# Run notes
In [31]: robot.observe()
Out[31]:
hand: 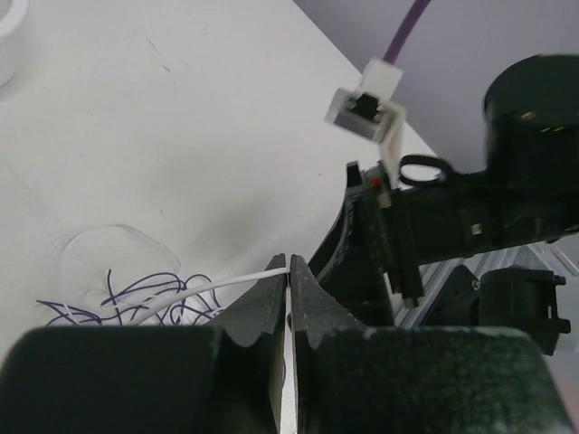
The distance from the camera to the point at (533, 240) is 8.8 inches.
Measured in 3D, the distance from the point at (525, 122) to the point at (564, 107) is 0.7 inches.
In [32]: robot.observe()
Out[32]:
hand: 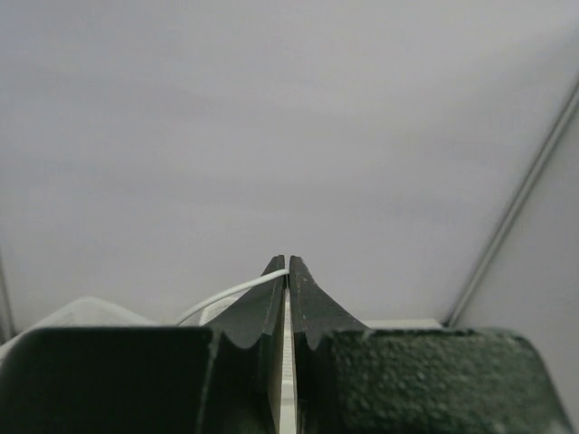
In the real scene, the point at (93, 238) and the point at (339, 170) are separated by 21.1 inches, point to point.
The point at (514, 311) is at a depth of 37.2 inches.
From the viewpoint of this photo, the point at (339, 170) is 30.8 inches away.
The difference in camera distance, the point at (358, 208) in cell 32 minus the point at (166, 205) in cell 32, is 4.7 inches.
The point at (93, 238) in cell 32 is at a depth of 28.6 inches.
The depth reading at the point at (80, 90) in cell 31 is 15.6 inches.
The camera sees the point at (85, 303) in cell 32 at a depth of 29.6 inches.
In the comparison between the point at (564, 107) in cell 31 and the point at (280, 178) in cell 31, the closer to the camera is the point at (564, 107) in cell 31.
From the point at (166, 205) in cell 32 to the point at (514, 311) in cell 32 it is 36.4 inches.
